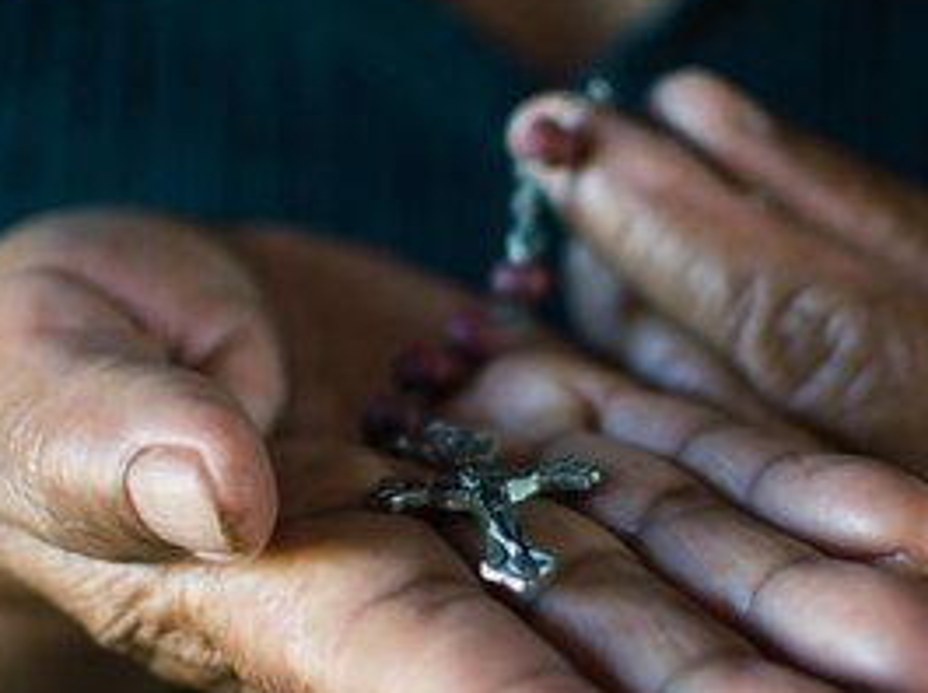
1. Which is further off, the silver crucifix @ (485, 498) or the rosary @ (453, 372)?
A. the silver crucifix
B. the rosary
B. the rosary
